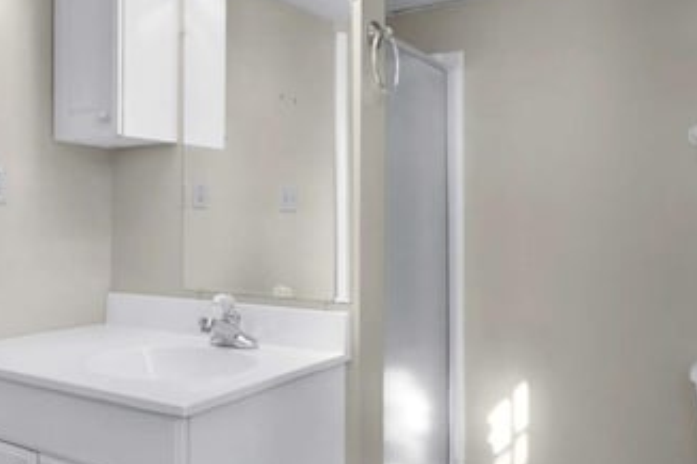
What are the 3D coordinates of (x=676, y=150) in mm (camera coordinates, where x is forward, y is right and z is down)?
(2169, 1137, -284)

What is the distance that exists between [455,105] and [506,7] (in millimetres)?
426

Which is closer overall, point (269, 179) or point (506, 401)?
point (269, 179)

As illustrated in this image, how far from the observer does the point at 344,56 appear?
1.74m

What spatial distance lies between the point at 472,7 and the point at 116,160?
151 centimetres

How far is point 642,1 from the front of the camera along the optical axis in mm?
2227

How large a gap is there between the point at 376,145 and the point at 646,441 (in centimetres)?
147

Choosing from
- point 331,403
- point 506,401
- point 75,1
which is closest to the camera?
point 331,403

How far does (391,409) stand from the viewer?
220cm

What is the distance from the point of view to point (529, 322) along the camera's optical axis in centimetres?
245

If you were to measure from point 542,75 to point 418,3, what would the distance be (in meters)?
0.62

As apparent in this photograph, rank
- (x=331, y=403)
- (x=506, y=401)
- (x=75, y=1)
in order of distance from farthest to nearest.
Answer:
(x=506, y=401) > (x=75, y=1) > (x=331, y=403)

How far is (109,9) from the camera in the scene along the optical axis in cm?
187

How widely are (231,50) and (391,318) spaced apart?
1027mm

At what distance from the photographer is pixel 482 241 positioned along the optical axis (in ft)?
8.38

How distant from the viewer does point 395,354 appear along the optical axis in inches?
87.8

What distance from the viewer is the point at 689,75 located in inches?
84.6

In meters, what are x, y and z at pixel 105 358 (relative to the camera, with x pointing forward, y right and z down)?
(1.72, -0.65, 0.34)

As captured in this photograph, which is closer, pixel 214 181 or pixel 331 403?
pixel 331 403

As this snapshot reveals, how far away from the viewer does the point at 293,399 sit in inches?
59.4

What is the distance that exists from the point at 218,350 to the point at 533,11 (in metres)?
1.73

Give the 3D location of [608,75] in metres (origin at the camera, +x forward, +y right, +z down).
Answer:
(2.29, 0.95, -0.57)
